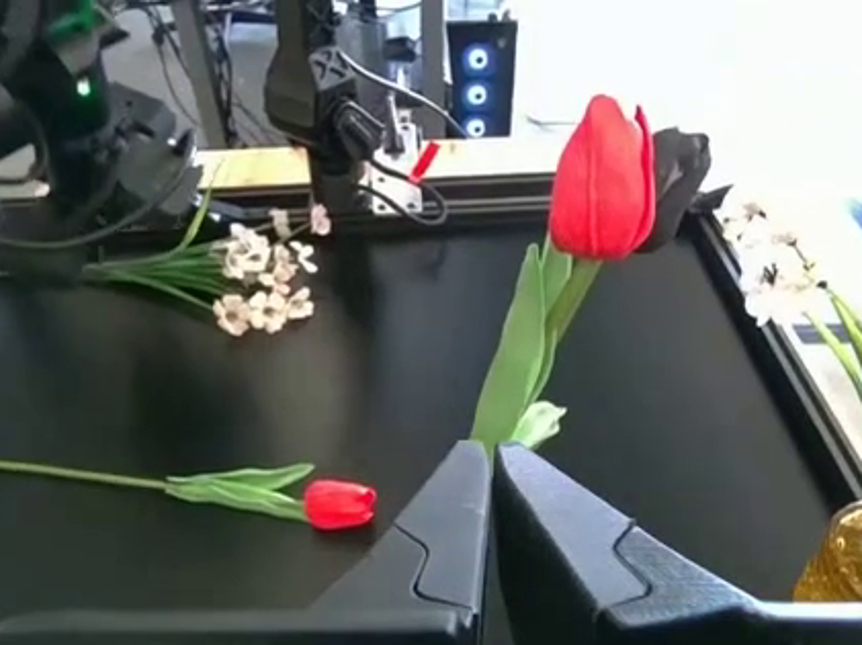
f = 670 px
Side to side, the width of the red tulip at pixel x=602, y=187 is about 1.1 inches.
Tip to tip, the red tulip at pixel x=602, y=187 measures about 1.7 inches.
